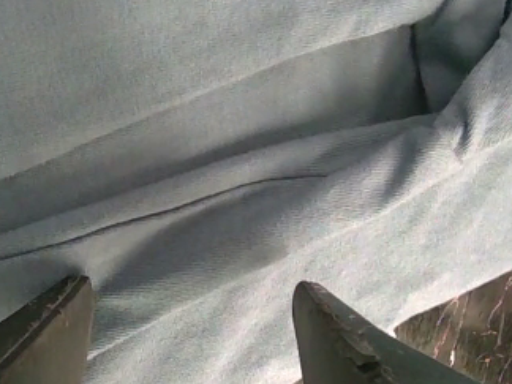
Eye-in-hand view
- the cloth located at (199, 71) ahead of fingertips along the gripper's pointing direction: 0.029 meters
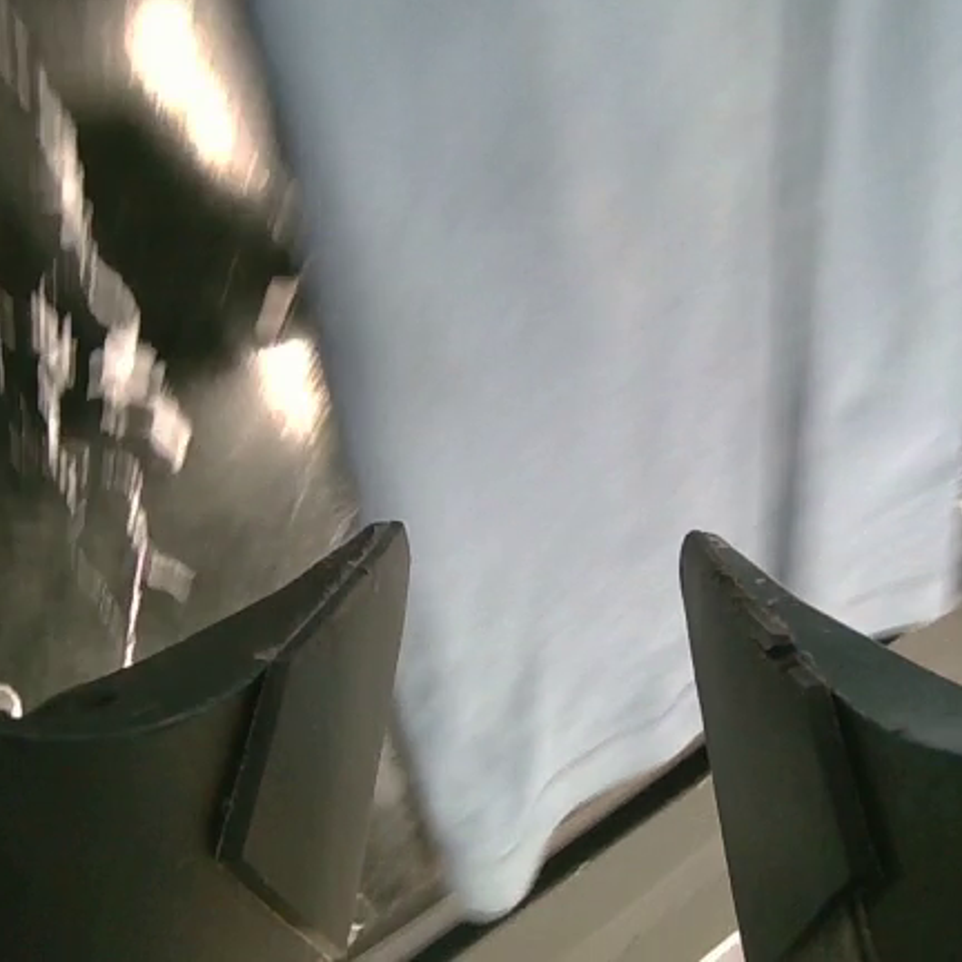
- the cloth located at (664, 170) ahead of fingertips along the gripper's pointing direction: 0.094 meters
